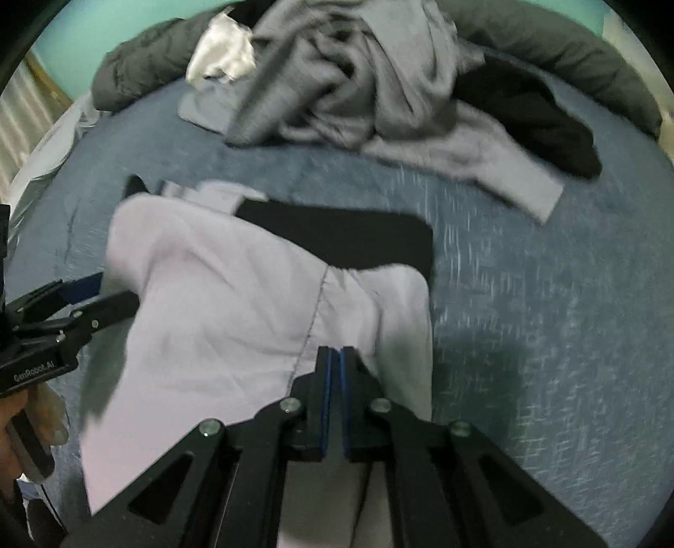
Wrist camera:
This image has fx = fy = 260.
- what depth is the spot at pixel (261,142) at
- 23.0 centimetres
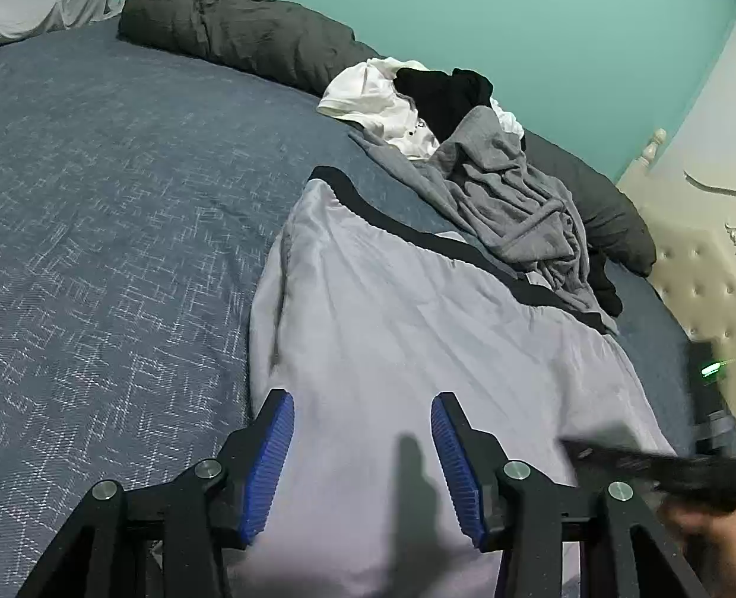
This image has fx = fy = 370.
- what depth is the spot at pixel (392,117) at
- 66.3 centimetres
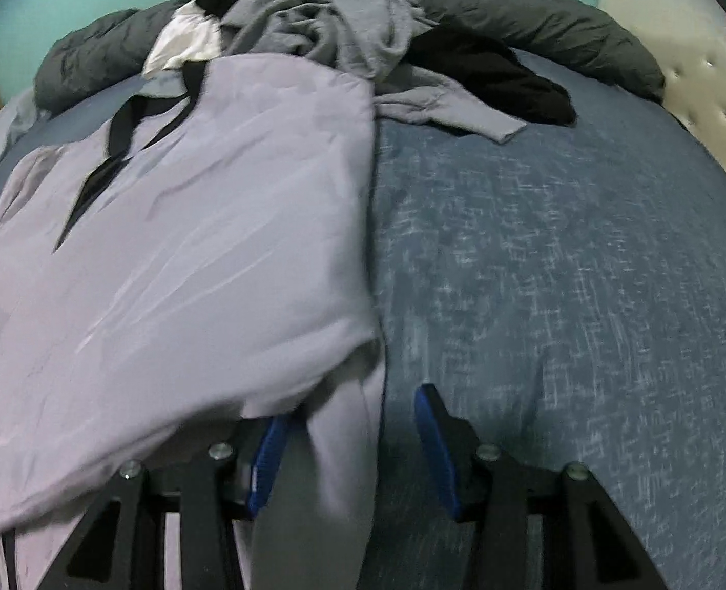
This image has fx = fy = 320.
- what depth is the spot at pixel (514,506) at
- 5.4 centimetres
